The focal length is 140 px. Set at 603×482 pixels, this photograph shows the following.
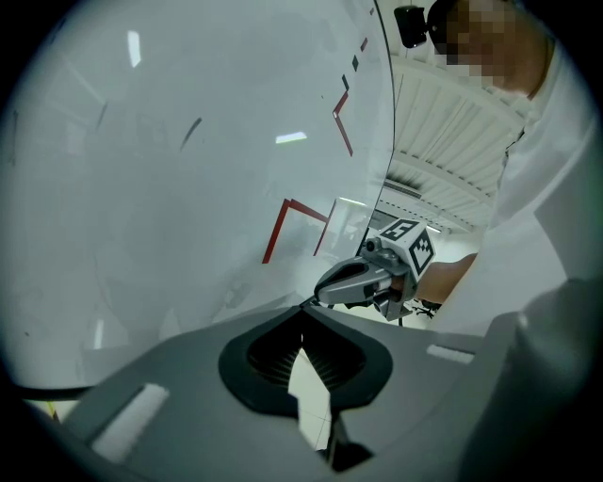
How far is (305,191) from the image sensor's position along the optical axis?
0.18 metres

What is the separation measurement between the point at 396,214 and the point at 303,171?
5.62m

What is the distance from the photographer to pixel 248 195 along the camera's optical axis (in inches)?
4.46

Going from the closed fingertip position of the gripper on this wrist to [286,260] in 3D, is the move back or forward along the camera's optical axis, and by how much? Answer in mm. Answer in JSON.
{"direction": "forward", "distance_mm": 98}

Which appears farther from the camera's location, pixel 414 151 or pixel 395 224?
pixel 414 151

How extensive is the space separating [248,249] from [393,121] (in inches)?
34.41

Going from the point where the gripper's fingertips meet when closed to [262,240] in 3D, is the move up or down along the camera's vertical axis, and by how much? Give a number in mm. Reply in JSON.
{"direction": "up", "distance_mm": 51}

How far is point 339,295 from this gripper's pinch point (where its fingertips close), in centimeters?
8.2

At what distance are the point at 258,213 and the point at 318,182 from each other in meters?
0.11

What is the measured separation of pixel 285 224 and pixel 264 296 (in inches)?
4.29

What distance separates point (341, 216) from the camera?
33.9 centimetres

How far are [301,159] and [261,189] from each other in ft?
0.20

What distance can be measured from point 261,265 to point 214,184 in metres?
0.10

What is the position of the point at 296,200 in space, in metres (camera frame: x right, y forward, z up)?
(-0.009, 0.172, 0.047)

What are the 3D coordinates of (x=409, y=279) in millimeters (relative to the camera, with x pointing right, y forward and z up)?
(147, 167, -57)

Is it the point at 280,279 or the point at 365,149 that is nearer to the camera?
the point at 280,279

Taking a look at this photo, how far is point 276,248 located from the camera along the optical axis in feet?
0.58

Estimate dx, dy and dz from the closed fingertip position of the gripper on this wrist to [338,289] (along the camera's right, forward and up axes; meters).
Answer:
(0.038, 0.067, -0.013)

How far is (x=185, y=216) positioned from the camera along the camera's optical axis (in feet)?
0.25

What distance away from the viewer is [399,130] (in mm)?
1671

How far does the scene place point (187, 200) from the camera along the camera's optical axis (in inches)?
2.97

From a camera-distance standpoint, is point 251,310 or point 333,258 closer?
point 251,310

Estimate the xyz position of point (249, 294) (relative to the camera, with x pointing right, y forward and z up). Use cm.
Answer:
(-6.8, 16.4, -6.9)

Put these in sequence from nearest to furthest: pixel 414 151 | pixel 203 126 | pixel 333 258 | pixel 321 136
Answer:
pixel 203 126
pixel 321 136
pixel 333 258
pixel 414 151

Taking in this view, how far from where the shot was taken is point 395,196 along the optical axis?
3.63m

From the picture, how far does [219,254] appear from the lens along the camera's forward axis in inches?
4.36

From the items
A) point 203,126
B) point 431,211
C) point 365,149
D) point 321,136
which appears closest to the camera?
point 203,126
